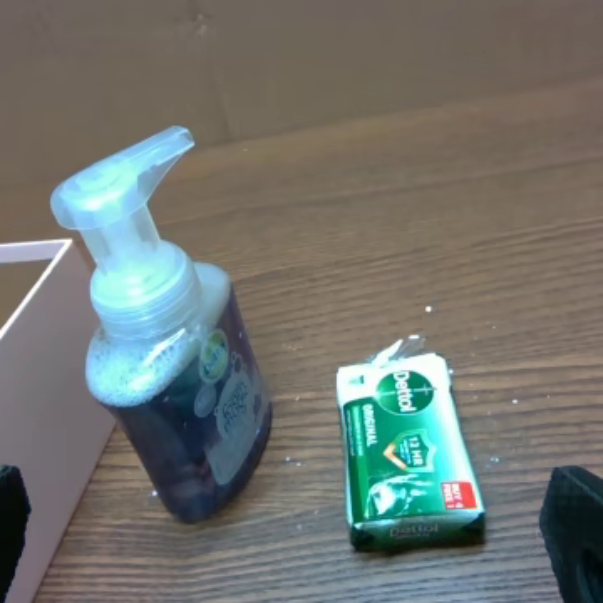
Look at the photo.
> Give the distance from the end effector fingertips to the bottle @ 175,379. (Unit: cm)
about 12.3 cm
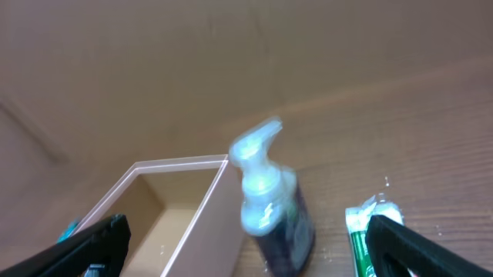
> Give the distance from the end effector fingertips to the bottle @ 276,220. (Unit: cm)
about 14.7 cm
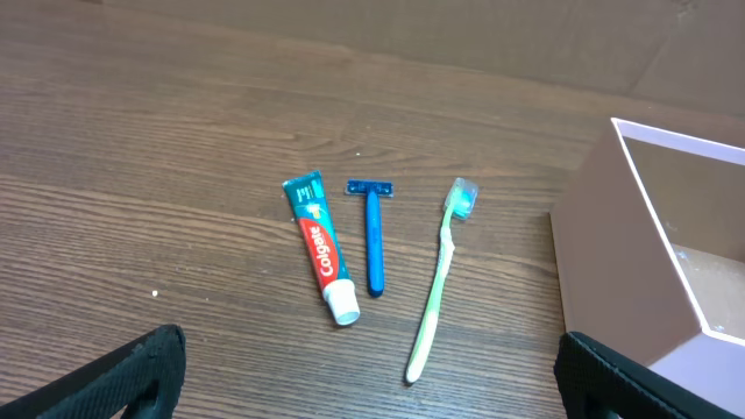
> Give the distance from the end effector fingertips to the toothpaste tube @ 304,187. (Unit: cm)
about 23.4 cm
